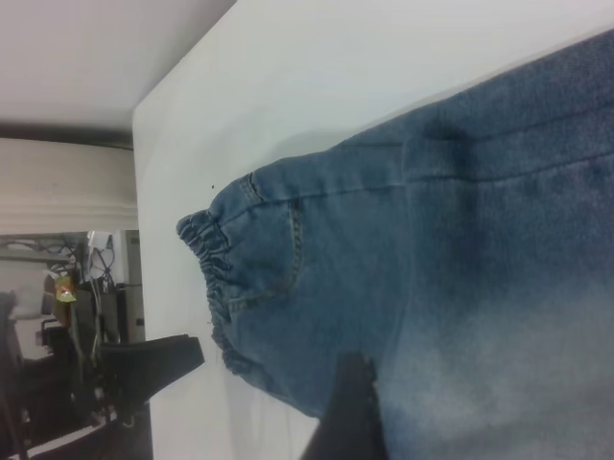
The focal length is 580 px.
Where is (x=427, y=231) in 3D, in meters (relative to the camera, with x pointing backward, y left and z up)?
(-0.295, -0.063, 0.002)

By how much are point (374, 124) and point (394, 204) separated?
0.06 metres

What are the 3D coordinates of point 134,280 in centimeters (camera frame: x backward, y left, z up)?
(-161.5, 46.0, -12.5)

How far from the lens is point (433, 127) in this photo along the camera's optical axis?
30.2cm

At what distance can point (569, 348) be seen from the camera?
24.6cm

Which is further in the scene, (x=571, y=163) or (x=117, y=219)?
(x=117, y=219)

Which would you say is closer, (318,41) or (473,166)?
(473,166)

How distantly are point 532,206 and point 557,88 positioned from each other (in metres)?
0.05

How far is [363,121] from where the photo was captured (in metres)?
0.37

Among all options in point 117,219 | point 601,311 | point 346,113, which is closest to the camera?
point 601,311

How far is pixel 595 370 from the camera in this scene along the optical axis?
240 mm

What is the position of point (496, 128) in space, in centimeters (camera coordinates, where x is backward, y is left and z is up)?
(-27.5, -9.1, 5.0)

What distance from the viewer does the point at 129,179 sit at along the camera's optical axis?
0.99m

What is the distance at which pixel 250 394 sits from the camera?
538mm

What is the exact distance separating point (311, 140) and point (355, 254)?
4.43 inches

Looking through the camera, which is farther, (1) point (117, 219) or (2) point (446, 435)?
(1) point (117, 219)

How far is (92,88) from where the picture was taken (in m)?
0.78

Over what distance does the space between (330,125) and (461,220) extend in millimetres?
154

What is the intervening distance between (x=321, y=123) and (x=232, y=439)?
34.4 cm

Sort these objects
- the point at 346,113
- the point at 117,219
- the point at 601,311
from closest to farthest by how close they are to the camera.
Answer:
1. the point at 601,311
2. the point at 346,113
3. the point at 117,219

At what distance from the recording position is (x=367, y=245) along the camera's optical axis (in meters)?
0.35

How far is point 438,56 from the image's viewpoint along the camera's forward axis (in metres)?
0.31

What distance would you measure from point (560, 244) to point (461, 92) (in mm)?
92
